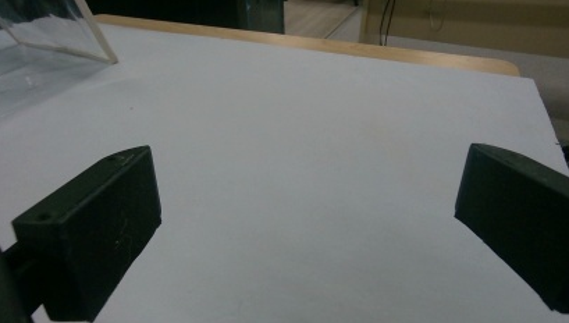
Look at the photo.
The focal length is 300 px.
The 3D distance between the point at (x=497, y=107) and the bag at pixel (x=41, y=28) comes to 56.9 centimeters.
In camera coordinates, the bag at pixel (x=41, y=28) has a depth of 41.4 centimeters.
In camera coordinates, the point at (x=227, y=242) has a depth of 18.8 centimeters.
Weighing the point at (x=497, y=107) against the point at (x=258, y=290) for camera distance, the nearer is the point at (x=258, y=290).
The camera sees the point at (x=60, y=241) at a depth of 5.5 centimeters.
